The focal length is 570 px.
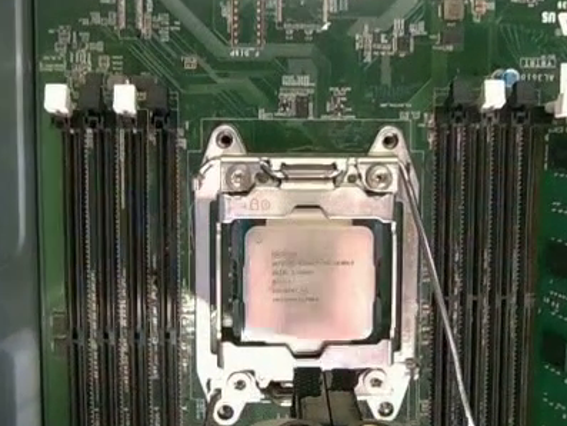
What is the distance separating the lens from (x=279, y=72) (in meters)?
0.188

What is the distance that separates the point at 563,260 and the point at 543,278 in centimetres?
1.3

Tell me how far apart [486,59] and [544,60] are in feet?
0.068

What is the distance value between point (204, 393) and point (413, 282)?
81mm

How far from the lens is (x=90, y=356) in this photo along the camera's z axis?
0.645 ft

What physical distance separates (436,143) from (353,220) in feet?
0.129

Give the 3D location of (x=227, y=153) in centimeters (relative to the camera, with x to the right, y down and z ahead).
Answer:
(-1.8, -2.0, 18.9)

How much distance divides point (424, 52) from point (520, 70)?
34 millimetres

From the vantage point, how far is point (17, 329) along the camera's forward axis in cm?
18.4

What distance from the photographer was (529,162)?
7.41 inches

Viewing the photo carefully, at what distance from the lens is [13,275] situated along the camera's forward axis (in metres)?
0.180

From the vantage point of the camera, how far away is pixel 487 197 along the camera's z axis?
0.629 feet

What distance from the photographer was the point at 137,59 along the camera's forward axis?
0.186 metres

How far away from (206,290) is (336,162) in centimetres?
6.2

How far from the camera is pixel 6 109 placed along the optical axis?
0.569 ft

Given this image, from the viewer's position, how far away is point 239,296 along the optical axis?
193 mm

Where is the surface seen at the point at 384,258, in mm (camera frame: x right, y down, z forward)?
(35, 15, 194)

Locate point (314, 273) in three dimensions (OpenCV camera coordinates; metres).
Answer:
(0.010, 0.020, 0.188)
